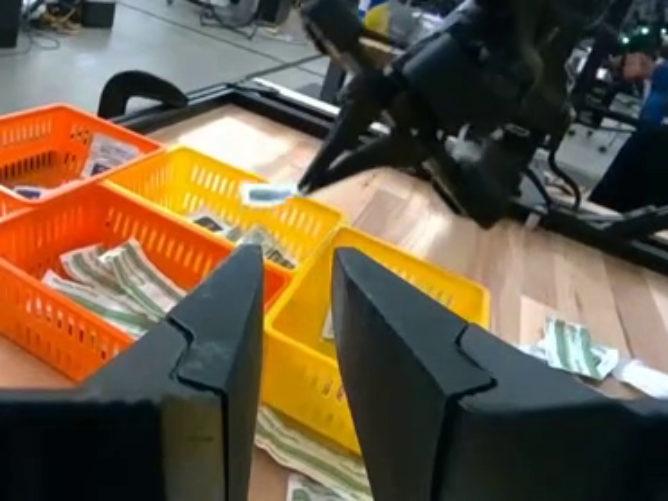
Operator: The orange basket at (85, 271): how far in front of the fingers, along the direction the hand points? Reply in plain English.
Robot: Roughly 23.3 cm.
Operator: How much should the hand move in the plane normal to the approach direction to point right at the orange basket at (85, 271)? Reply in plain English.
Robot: Go 11.4 cm left and 12.6 cm down.
